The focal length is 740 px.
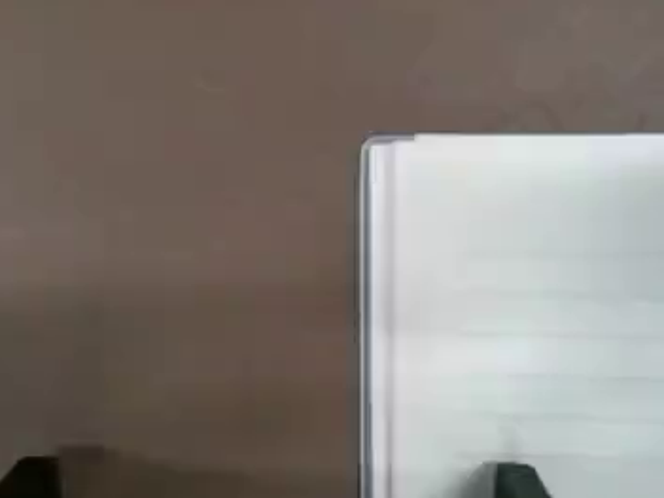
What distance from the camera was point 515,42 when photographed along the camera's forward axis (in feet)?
0.49

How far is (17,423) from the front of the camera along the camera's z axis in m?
0.15

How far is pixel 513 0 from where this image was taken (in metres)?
0.15

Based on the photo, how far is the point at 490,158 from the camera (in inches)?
5.76

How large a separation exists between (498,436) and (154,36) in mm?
108

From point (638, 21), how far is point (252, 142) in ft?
0.27

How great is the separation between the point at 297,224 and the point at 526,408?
5.9cm

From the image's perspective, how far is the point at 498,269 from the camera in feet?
0.48

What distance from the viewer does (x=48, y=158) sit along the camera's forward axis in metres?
0.15

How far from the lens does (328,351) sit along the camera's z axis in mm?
153

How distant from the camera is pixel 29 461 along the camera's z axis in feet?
0.45

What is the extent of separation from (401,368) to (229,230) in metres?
0.04

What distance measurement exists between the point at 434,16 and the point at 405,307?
0.06 metres

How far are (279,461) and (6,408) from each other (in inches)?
2.31

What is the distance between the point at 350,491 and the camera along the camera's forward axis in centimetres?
15.4

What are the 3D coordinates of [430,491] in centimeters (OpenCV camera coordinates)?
(2.0, 4.9, 15.0)

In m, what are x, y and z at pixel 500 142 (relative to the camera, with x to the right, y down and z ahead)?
(0.033, -0.021, 0.146)

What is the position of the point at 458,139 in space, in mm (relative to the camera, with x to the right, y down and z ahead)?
(25, -22, 147)
